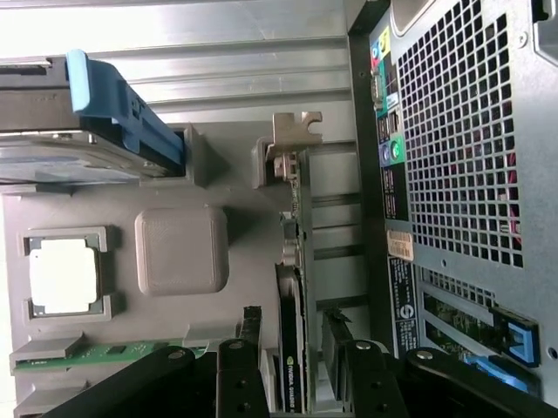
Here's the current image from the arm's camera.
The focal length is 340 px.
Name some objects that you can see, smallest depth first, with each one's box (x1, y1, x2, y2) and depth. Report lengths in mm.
1. hard drive: [0, 51, 186, 185]; 98 mm
2. green RAM module: [14, 340, 206, 372]; 227 mm

